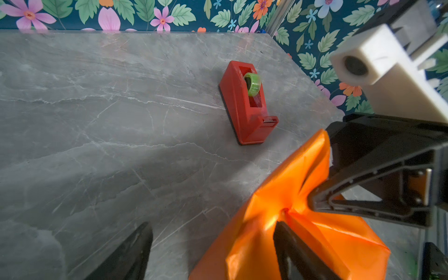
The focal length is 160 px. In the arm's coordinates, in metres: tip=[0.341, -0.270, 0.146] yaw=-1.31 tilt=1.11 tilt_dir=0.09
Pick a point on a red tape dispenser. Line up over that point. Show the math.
Red tape dispenser: at (250, 104)
Spot straight below the gripper: (182, 244)
Offset right in the picture ≈ 0.094 m
Offset up in the picture ≈ 0.215 m
Picture right, in the arm's axes = (cos(yaw), sin(yaw)) = (cos(-1.31), sin(-1.31)) = (0.258, -0.966)
Picture up, in the arm's axes = (-sin(yaw), cos(yaw)) = (0.966, 0.258)
Move = offset right × picture right + offset up × picture up = 0.094 × (0.258, -0.966) + 0.215 × (0.966, 0.258) = (0.232, -0.035) m
Goal = tip + move = (0.341, -0.270) + (0.232, -0.035) = (0.573, -0.305) m
Distance to move = √(0.232² + (-0.035)²) = 0.235 m
Already lined up (within 0.02 m)? 0.235 ≥ 0.02, so no
